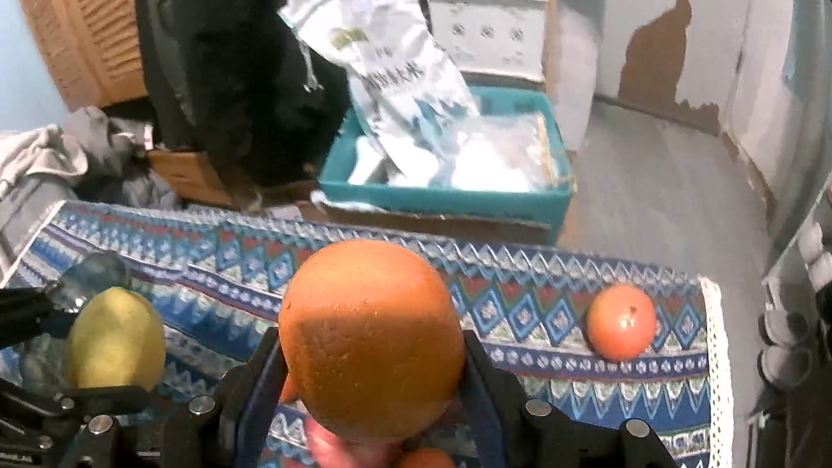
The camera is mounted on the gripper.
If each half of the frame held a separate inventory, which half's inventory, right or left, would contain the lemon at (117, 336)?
Left.

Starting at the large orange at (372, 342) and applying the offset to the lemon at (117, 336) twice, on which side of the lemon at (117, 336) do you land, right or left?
Left.

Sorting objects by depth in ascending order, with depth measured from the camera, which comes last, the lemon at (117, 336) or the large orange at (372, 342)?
The lemon.

